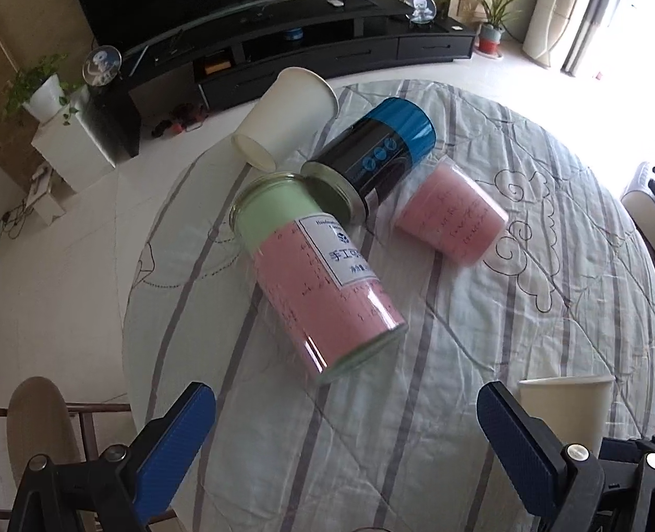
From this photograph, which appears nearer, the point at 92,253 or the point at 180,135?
the point at 92,253

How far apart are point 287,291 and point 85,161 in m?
1.691

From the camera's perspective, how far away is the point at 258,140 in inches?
9.91

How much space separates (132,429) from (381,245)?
104.5 cm

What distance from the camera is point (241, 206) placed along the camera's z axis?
0.698 feet

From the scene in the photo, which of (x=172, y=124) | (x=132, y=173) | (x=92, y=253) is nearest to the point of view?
(x=92, y=253)

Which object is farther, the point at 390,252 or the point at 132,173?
the point at 132,173

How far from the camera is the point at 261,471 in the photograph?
0.185m

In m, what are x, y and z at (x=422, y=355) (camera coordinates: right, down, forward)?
(0.068, 0.063, 0.216)

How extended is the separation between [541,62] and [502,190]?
2.509 meters

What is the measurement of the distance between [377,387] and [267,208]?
14.1cm

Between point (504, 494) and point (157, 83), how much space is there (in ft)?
6.781

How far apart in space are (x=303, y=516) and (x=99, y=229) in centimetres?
150.2

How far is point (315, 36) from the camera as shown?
1.325 metres

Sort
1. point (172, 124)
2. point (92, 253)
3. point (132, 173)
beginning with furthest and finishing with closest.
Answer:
point (172, 124) > point (132, 173) > point (92, 253)

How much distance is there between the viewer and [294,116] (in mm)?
261

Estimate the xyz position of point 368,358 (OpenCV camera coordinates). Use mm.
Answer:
(28, 62, 211)

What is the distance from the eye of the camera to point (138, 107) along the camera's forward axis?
1.482m

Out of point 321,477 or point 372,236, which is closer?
point 321,477

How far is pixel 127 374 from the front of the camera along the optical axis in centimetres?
22.3

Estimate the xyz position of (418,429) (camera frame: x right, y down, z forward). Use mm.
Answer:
(62, 111, 193)

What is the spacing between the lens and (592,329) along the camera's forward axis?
0.210 meters

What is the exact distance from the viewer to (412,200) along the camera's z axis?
0.709 ft
